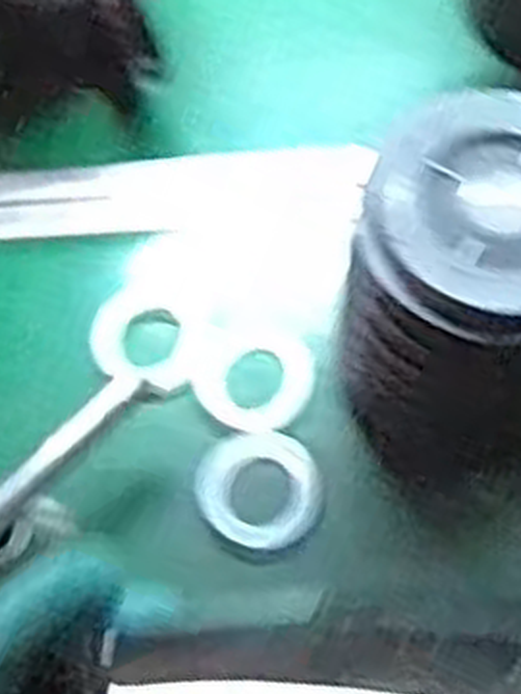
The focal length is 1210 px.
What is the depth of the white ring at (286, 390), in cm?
64.8
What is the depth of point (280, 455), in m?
0.622
